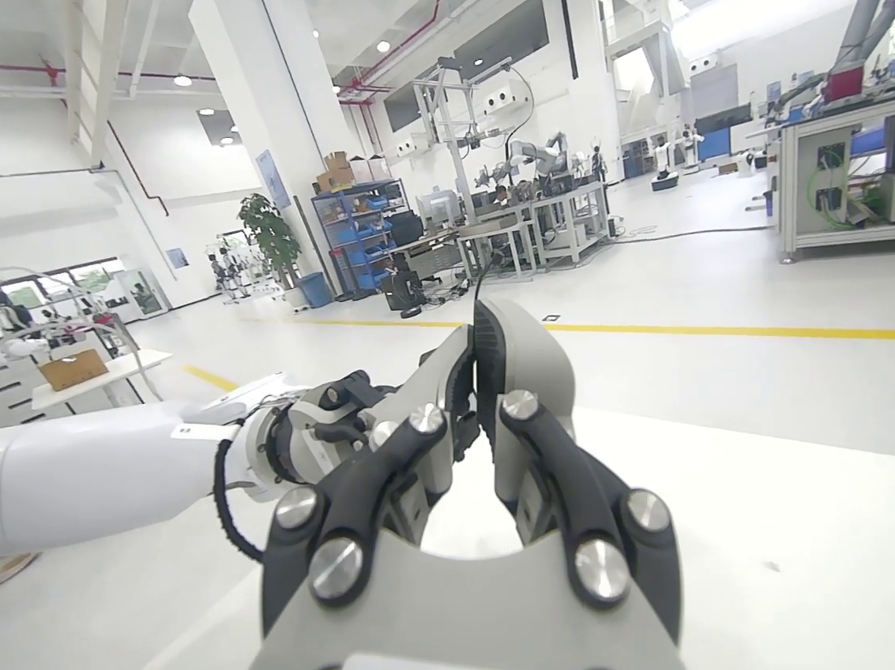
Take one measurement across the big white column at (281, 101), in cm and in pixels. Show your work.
Real span ≈ 116.5 cm
Edge pixels: (235, 122), (331, 80)
Span in the image = √((331 − 235)² + (122 − 80)²) = 105 px
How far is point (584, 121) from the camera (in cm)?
581.1
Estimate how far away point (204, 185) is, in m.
6.449
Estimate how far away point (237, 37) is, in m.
3.526
